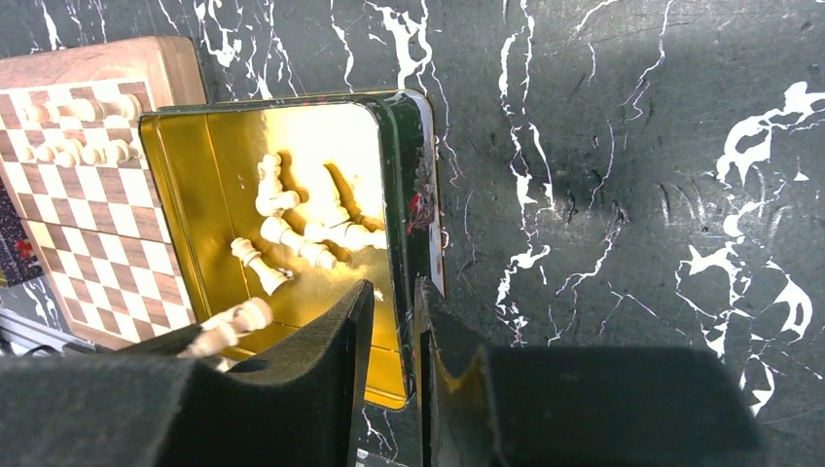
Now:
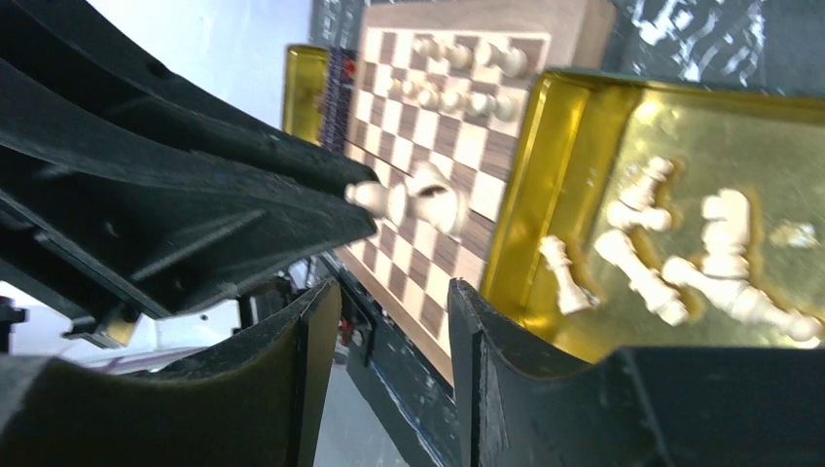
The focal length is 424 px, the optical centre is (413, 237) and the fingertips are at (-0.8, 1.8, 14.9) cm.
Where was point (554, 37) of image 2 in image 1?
[149, 78]
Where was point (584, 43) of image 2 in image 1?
[176, 78]
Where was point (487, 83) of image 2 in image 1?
[120, 128]
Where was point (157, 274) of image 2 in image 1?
out of view
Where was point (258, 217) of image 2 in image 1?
out of view
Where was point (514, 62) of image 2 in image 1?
[128, 107]
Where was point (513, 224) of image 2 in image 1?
[201, 240]
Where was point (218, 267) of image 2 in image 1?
out of view
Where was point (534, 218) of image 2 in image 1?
[224, 229]
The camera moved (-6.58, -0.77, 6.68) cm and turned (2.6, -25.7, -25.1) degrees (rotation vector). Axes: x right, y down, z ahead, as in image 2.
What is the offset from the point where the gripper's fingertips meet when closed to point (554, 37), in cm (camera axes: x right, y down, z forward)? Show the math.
Match in image 1: (149, 78)
Lens distortion: small
Corrected for the turn = (149, 78) rotated by (-2.6, 25.7, 25.1) degrees = (436, 70)
Shift in x = 436 - 554 = -118 px
Pixels from centre = 436 - 413 = 23 px
Depth = (focal length · move right - pixels from centre · move ahead) / shift = (424 · (-6.58) - 23 · 6.68) / (-118) = (-2789.92 - 153.64) / (-118) = -2943.56 / (-118) = 24.9 cm
Right of the camera ≈ 8.4 cm
Down from the camera ≈ -11.9 cm
From the fingertips = (right, down, depth) - fingertips = (8.4, -11.9, 24.9) - (-0.8, 1.8, 14.9) = (9.2, -13.7, 10.0) cm
If I closed now, would that point be between the fingertips? no
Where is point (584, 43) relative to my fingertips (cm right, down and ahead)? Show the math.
Match in image 1: (176, 78)
Lens distortion: small
Corrected for the turn = (176, 78) rotated by (-2.6, 25.7, 25.1) degrees = (456, 76)
Shift in x = 456 - 584 = -128 px
Pixels from centre = 456 - 413 = 43 px
Depth = (focal length · move right - pixels from centre · move ahead) / shift = (424 · (-6.58) - 43 · 6.68) / (-128) = (-2789.92 - 287.24) / (-128) = -3077.16 / (-128) = 24.0 cm
Right of the camera ≈ 9.8 cm
Down from the camera ≈ -11.2 cm
From the fingertips = (right, down, depth) - fingertips = (9.8, -11.2, 24.0) - (-0.8, 1.8, 14.9) = (10.6, -13.0, 9.1) cm
If I closed now, would that point be between the fingertips? no
